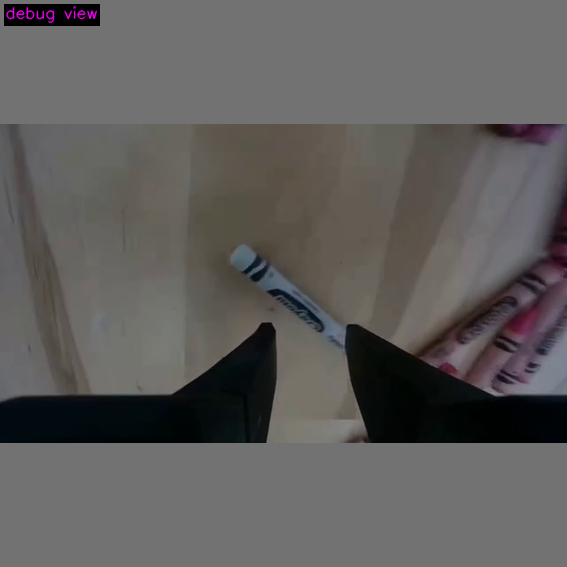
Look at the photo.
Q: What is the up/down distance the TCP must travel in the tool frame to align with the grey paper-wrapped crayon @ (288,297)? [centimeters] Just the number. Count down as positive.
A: -1.0
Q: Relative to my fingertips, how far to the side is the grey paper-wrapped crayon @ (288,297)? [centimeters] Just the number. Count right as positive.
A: -1.0
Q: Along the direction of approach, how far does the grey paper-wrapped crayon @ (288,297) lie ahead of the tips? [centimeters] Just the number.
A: 1.1
